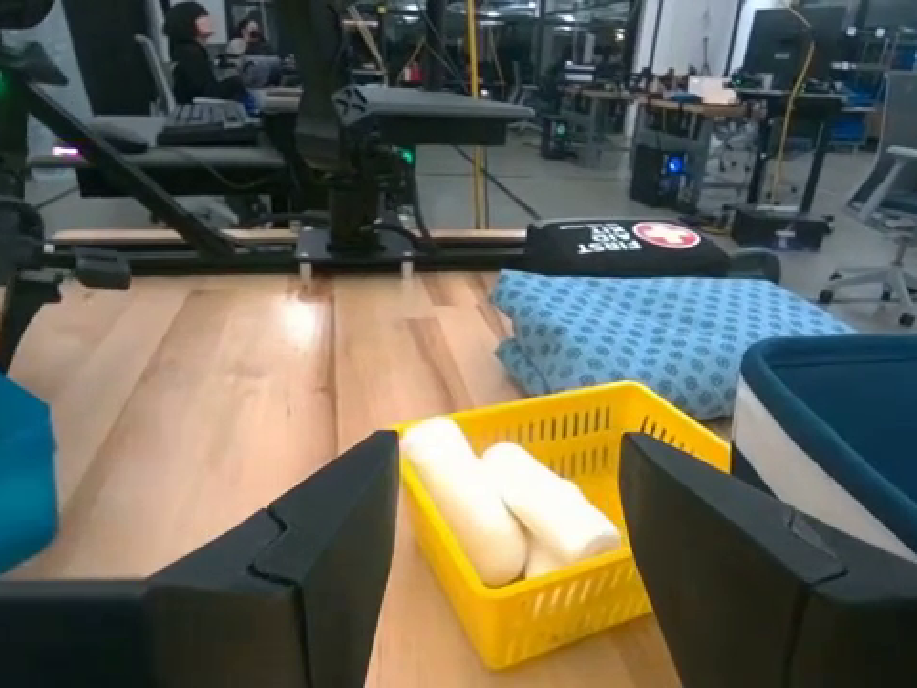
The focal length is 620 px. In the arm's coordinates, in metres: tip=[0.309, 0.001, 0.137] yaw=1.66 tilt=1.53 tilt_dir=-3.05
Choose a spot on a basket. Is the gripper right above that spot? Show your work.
Basket: pixel (575, 610)
Going straight down, the gripper lands: below the picture
Error right in the picture ≈ 0.040 m
Error up in the picture ≈ 0.086 m
Picture right, in the arm's axes = (cos(yaw), sin(yaw)) = (cos(1.66), sin(1.66)) = (-0.089, 0.996)
Picture up, in the arm's axes = (-sin(yaw), cos(yaw)) = (-0.996, -0.089)
Move = error right · picture right + error up · picture up = 0.040 · (-0.089, 0.996) + 0.086 · (-0.996, -0.089) = (-0.089, 0.032) m
Target = tip + move = (0.309, 0.001) + (-0.089, 0.032) = (0.220, 0.033) m
Distance to move = √((-0.089)² + 0.032²) = 0.095 m
Lined up (within 0.02 m)? 0.095 ≥ 0.02, so no
